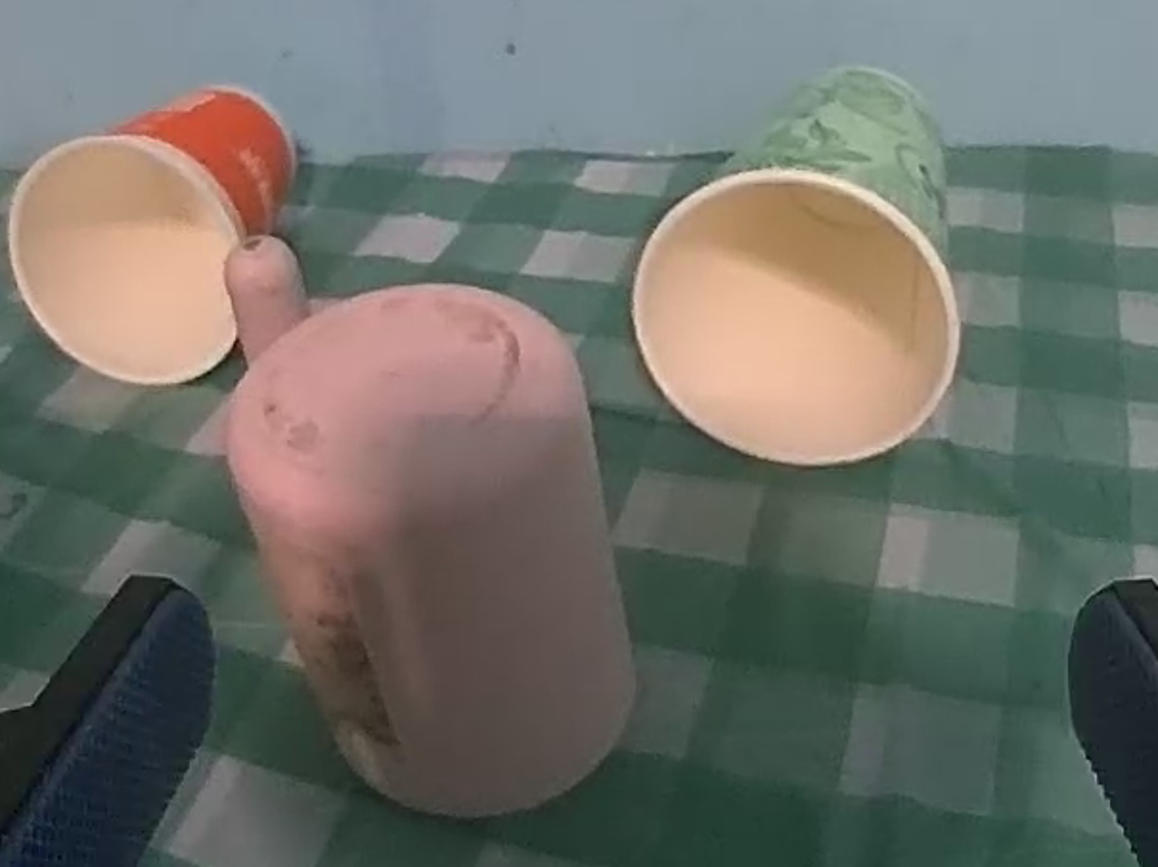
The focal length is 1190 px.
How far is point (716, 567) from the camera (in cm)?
29.1
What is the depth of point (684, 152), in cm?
47.6
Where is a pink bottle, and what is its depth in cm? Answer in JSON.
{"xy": [410, 452], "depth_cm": 19.4}
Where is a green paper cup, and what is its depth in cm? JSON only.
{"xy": [793, 305], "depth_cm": 35.4}
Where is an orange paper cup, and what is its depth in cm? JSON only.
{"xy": [123, 226], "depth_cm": 37.9}
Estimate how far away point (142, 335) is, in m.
0.378
